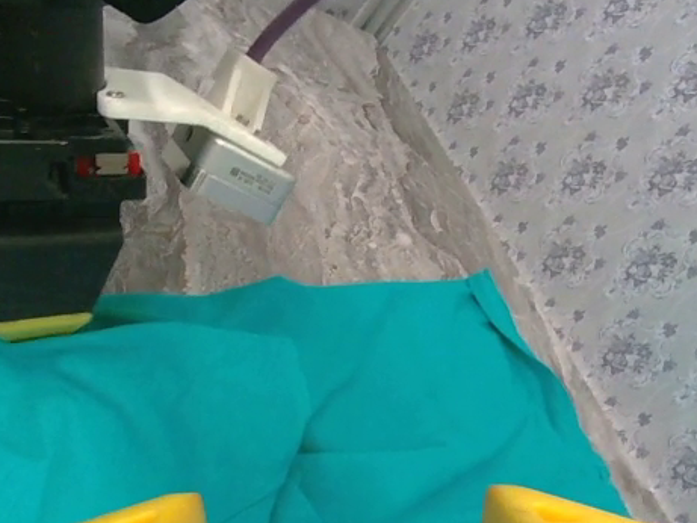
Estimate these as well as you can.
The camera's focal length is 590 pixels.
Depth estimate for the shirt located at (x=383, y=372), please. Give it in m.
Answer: Maybe 0.371 meters.
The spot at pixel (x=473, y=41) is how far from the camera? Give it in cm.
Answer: Around 72.6 centimeters.
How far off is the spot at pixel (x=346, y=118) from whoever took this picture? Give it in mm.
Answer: Close to 590 millimeters.
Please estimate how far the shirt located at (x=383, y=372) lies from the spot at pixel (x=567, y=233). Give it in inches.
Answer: About 13.2 inches, straight-line.
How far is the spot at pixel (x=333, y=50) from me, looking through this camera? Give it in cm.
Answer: Maybe 67.8 centimeters.
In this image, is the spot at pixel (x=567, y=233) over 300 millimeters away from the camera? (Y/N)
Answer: Y
